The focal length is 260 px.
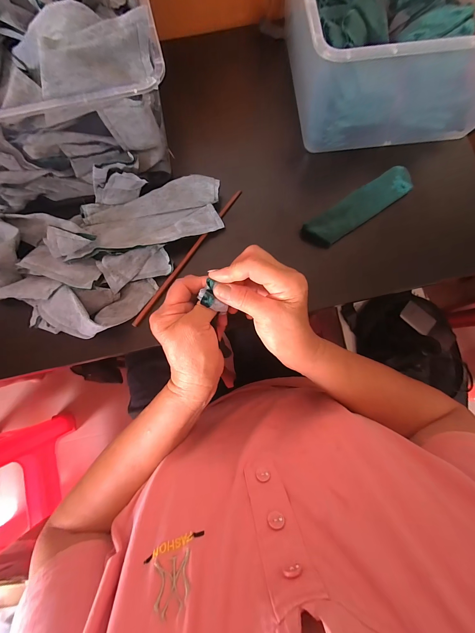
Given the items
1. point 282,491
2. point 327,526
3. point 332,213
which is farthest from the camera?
point 332,213

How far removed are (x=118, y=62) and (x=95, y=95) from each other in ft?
0.14

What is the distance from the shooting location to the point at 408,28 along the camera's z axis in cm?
32.9

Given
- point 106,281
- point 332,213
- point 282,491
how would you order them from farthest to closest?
point 332,213
point 106,281
point 282,491

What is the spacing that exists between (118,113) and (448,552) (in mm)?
437

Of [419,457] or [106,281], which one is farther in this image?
[106,281]

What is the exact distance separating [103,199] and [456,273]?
1.611 feet

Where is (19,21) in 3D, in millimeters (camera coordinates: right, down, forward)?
(-207, -281, 245)

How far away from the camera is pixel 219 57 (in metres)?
0.47

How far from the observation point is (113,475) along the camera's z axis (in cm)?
27.2

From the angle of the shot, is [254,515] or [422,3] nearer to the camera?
[254,515]

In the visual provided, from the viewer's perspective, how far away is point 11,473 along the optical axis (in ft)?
3.39

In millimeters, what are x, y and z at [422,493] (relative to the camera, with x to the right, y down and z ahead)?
(138, 132, 193)

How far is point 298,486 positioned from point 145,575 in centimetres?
12.7

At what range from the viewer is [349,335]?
0.62 meters

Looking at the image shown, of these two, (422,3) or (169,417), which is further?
(422,3)

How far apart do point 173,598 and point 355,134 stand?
0.52 m

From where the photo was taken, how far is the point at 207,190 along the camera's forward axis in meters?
0.36

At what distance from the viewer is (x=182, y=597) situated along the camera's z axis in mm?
162

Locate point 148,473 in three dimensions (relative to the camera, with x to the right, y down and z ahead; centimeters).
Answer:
(-9.4, 16.4, 27.0)

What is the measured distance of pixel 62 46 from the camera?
0.695 ft

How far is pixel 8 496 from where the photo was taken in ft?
3.32

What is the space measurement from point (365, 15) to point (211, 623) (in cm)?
58.5
